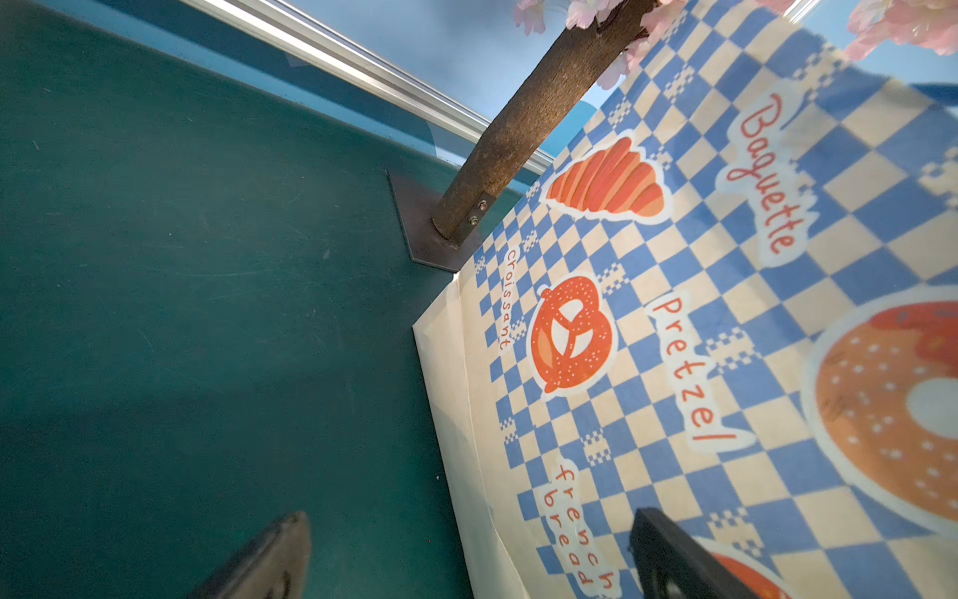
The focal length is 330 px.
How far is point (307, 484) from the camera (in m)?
0.196
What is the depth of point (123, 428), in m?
0.163
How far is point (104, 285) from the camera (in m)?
0.187
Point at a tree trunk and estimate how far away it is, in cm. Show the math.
Location: (584, 51)
Edge pixels: (517, 91), (557, 125)
Apparent size = √((557 − 517)² + (125 − 91)²) = 52 px
True size ≈ 4.9 cm
Distance from the camera = focal length × true size ÷ apparent size = 330 × 4.9 ÷ 52 = 31.1 cm
